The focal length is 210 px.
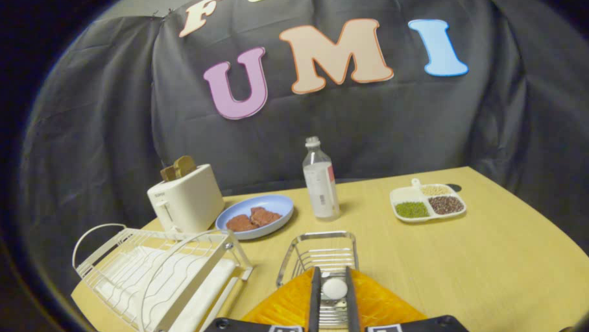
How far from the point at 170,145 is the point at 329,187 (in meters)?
0.888

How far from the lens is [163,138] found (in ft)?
3.093

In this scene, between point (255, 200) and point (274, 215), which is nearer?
point (274, 215)

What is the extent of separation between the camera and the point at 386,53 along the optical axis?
22.37 inches

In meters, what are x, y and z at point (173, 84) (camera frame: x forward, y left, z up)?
(0.841, 0.611, 0.465)

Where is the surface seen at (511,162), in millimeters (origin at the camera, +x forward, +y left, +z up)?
(486, -804, 50)

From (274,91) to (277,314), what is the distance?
751 millimetres

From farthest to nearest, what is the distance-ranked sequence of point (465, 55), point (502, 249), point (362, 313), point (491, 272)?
point (465, 55), point (502, 249), point (491, 272), point (362, 313)

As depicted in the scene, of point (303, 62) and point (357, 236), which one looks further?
point (303, 62)

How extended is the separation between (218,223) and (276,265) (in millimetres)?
205

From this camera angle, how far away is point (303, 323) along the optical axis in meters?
0.071

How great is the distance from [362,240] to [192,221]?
0.398m

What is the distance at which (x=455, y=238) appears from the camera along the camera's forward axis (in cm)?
26.1

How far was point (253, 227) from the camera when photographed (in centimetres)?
45.7

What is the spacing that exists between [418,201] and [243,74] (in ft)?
2.493

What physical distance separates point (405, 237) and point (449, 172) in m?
0.342

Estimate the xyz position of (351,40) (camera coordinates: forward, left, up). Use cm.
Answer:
(59.0, -16.3, 50.0)

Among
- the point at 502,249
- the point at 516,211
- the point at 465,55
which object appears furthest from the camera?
the point at 465,55

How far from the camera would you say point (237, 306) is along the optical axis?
25.9cm

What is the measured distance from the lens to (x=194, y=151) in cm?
89.7

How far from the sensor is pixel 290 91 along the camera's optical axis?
0.703 meters

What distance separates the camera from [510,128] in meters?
0.459

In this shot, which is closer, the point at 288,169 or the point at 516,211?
the point at 516,211
